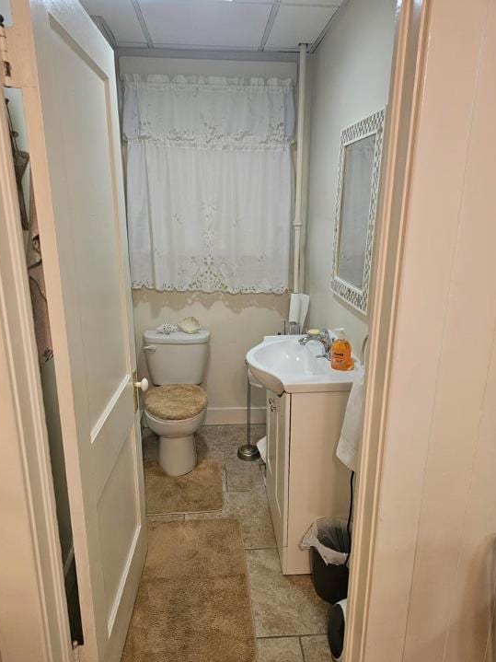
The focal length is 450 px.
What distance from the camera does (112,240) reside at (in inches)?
59.2

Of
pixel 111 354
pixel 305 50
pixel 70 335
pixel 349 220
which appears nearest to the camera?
pixel 70 335

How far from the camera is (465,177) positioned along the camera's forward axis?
2.75 feet

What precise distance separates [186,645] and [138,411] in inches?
34.6

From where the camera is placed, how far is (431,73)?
0.79 metres

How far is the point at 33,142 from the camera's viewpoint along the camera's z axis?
0.94 m

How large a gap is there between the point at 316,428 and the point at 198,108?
79.5 inches

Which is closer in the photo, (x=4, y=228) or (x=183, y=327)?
(x=4, y=228)

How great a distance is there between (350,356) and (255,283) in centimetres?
123

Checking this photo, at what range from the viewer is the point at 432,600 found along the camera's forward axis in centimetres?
109

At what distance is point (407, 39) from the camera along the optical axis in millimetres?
840

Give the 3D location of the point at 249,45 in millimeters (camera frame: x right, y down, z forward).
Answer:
(11, -1626, 2578)

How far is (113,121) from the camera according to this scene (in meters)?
1.52

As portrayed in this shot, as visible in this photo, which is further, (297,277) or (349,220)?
(297,277)

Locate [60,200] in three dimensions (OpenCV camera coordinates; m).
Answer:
(-0.43, -0.30, 1.02)

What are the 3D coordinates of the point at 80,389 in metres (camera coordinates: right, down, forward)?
(-0.43, 0.15, 1.14)

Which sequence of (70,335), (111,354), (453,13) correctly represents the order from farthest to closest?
(111,354) → (70,335) → (453,13)

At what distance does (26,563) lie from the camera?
39.6 inches

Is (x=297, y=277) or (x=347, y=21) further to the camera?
(x=297, y=277)

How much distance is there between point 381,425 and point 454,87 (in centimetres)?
66

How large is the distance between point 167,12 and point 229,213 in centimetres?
107

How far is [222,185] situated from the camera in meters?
2.81

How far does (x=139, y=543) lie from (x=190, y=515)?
53cm
